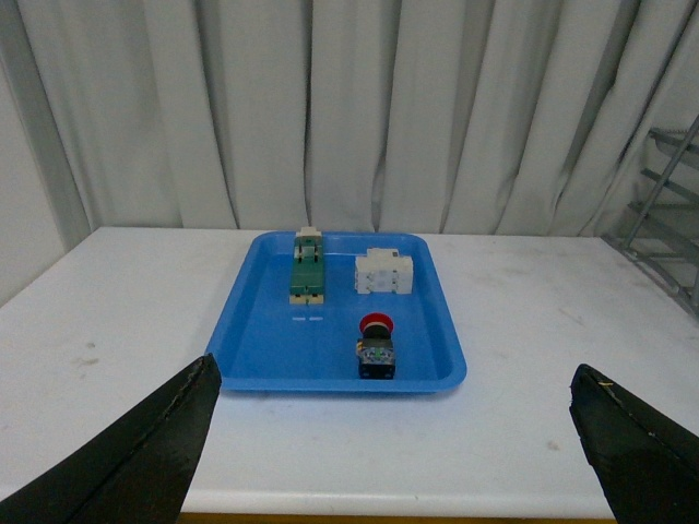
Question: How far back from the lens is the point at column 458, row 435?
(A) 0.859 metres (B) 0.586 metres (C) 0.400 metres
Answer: (C) 0.400 metres

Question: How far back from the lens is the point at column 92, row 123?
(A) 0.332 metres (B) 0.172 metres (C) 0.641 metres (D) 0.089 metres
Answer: (C) 0.641 metres

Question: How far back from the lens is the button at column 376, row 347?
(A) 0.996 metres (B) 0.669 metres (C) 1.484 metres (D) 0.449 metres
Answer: (D) 0.449 metres

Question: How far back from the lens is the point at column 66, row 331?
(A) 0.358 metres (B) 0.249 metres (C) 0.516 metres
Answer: (C) 0.516 metres

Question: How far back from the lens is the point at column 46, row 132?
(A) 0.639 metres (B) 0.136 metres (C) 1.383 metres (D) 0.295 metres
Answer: (A) 0.639 metres

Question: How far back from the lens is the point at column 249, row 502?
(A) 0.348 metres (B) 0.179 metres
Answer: (A) 0.348 metres

